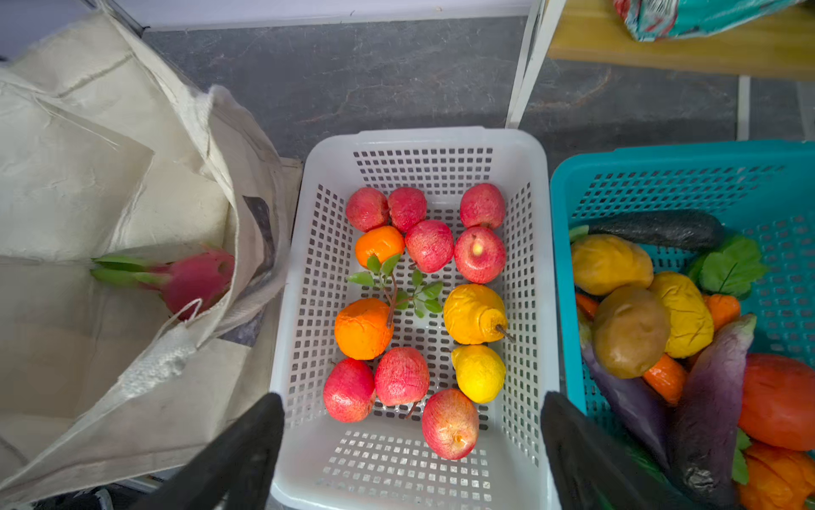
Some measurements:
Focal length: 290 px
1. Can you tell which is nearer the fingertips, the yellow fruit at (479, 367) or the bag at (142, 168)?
the yellow fruit
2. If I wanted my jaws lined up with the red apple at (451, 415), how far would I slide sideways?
42 millimetres right
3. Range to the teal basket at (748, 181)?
284 millimetres
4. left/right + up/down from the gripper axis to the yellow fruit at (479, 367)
74 millimetres right / 151 millimetres down
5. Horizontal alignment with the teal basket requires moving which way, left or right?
right
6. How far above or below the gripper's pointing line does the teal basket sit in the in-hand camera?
13 millimetres up
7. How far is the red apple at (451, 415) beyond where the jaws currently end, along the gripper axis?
121 millimetres
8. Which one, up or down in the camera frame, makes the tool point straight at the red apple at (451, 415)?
down
